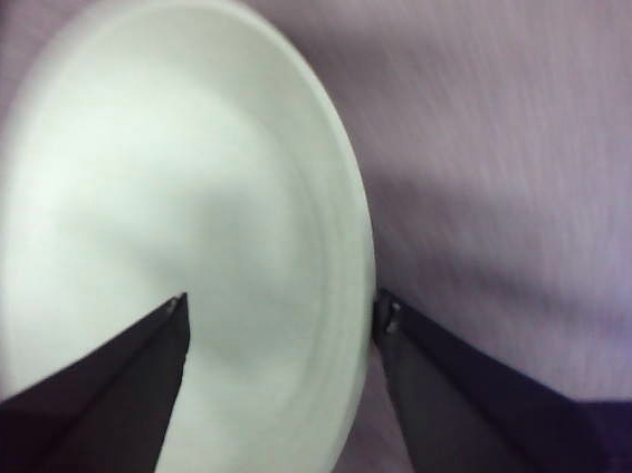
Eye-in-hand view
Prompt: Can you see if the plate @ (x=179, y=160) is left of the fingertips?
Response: yes

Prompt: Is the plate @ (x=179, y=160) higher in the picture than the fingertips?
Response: yes

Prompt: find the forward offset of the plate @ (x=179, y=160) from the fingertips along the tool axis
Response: 8 cm

